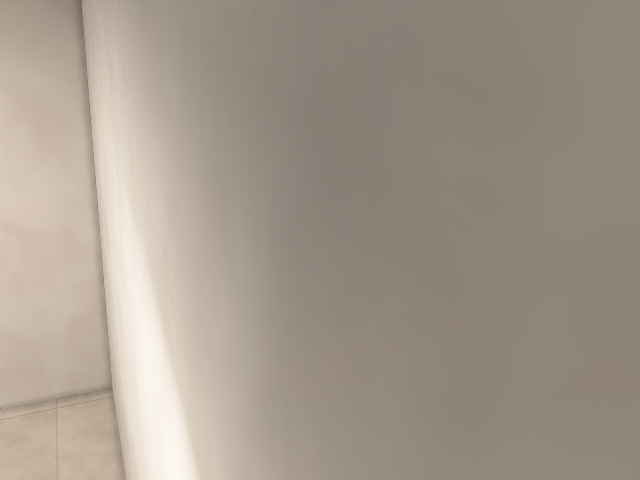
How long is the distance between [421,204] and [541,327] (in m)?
0.060

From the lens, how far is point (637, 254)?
0.112 m

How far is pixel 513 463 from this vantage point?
15.2cm

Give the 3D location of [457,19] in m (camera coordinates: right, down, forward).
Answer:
(0.041, -0.067, 0.156)

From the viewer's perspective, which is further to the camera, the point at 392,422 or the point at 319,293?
the point at 319,293

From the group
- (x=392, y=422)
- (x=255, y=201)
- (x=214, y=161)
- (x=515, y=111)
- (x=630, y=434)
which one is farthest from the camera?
(x=214, y=161)

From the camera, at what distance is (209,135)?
0.439 m

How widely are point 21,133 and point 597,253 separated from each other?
2643mm

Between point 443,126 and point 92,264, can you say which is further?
point 92,264

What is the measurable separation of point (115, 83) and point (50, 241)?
1.705 m

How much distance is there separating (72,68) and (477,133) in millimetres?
2526

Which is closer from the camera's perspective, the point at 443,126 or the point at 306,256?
the point at 443,126

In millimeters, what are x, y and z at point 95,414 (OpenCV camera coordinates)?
(-1255, 976, 2885)

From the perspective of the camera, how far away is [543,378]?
139 mm

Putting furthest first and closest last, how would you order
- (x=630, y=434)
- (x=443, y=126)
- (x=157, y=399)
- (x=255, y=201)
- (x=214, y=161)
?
(x=157, y=399)
(x=214, y=161)
(x=255, y=201)
(x=443, y=126)
(x=630, y=434)

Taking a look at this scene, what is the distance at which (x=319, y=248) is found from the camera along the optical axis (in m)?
0.260

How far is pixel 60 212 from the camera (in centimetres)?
252.7

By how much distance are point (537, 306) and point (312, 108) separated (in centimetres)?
15.3

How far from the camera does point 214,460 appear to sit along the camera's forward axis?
1.792 feet

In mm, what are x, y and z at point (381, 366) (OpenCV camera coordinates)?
(26, 53, 215)

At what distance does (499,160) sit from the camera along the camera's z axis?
0.478 feet

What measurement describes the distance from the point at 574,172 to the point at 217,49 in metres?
0.328

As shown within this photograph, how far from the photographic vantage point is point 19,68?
2.201 meters
